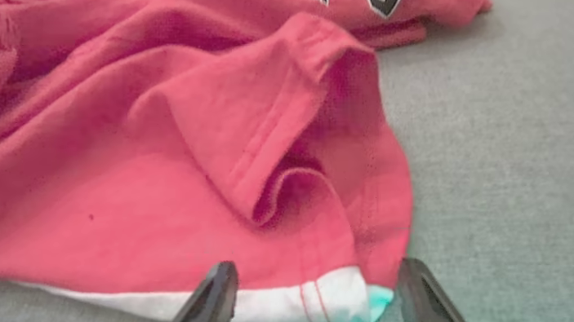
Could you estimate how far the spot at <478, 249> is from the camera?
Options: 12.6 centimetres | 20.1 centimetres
12.6 centimetres
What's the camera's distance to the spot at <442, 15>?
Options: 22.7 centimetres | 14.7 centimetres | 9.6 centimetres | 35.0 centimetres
22.7 centimetres
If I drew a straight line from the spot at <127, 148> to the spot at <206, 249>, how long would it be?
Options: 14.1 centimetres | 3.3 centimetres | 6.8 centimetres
6.8 centimetres
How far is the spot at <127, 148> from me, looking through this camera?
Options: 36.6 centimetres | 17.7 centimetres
17.7 centimetres
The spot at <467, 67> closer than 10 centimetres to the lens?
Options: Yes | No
No
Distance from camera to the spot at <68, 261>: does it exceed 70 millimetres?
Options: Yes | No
Yes
